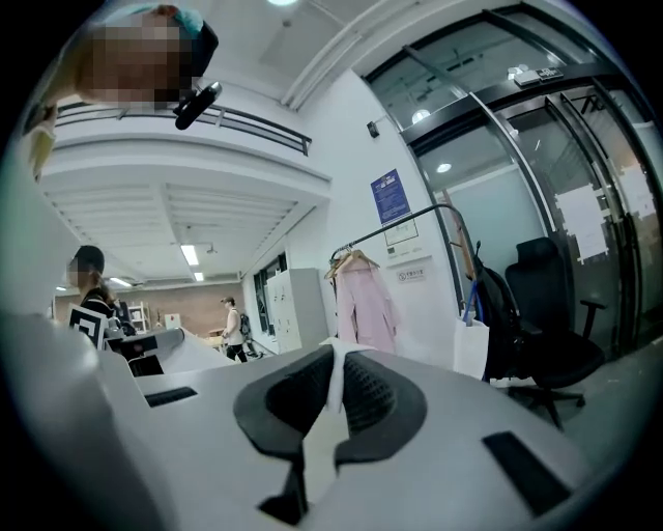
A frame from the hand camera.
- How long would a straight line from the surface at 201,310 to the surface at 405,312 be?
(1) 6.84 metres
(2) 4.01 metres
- 1
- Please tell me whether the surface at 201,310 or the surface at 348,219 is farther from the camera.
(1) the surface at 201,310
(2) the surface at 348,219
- 1
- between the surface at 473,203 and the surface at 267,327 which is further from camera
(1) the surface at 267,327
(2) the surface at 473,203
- 1
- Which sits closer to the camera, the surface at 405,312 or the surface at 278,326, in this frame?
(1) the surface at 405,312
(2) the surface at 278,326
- 1
